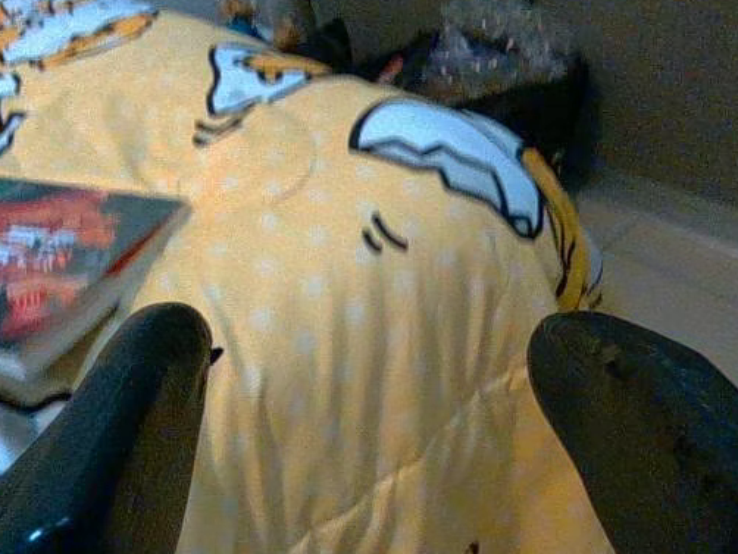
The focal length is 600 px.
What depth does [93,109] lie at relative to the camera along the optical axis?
0.427m

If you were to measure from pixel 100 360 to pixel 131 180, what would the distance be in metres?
0.300

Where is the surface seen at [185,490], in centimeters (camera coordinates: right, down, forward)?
(-2.8, 3.2, 8.9)

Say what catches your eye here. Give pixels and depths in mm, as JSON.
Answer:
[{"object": "book", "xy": [0, 262], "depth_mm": 290}]

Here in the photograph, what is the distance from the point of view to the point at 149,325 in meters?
0.087

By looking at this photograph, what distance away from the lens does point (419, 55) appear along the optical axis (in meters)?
1.052

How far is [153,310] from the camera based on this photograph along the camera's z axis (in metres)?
0.093

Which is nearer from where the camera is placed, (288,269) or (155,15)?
(288,269)

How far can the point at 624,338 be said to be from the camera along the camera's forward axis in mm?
84

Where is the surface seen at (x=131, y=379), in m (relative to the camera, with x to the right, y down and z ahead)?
(-0.029, 0.013, 0.071)

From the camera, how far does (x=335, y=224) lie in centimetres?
30.9

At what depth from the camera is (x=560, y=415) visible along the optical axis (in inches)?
3.87

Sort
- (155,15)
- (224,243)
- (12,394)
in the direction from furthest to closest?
(155,15)
(224,243)
(12,394)

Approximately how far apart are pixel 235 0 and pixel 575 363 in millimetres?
1282

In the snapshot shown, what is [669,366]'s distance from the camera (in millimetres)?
77

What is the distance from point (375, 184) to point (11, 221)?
0.673 ft

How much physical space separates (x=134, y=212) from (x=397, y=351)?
6.39 inches

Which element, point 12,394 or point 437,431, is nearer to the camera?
point 12,394
